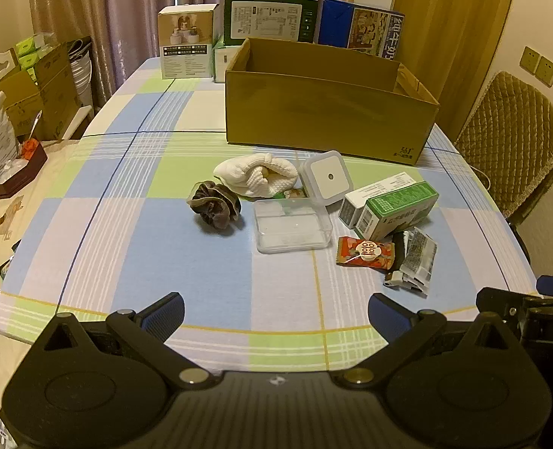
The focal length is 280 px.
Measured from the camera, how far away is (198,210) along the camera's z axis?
0.295 metres

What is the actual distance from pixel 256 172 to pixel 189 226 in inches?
4.12

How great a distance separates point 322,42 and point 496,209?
0.554 metres

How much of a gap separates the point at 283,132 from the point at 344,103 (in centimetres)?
10.6

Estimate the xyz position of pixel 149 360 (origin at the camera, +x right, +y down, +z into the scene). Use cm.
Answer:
(-3.4, 3.6, 6.4)

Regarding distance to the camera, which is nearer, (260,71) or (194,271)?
(194,271)

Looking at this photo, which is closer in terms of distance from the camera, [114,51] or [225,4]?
[225,4]

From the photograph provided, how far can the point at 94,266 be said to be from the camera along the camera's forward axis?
0.277 metres

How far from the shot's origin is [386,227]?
0.317 m

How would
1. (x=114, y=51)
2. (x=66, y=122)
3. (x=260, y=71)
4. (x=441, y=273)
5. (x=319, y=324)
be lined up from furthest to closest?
(x=114, y=51) → (x=66, y=122) → (x=260, y=71) → (x=441, y=273) → (x=319, y=324)

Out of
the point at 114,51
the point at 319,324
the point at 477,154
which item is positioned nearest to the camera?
the point at 319,324

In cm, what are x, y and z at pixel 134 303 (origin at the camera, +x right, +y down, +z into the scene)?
(-14.7, 8.1, 25.8)

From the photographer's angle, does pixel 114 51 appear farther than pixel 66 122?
Yes

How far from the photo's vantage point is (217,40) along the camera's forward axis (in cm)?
57.7

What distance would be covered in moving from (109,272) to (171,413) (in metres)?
0.285

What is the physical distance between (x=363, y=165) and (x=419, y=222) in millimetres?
137

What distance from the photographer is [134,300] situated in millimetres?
260

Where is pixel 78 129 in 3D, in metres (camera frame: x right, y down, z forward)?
(-0.959, -0.463, 1.062)

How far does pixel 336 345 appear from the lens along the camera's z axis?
0.252m

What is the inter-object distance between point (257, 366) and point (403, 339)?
0.639ft

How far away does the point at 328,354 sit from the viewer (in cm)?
24.5

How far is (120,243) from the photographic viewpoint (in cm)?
30.2

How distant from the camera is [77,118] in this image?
1.070 meters
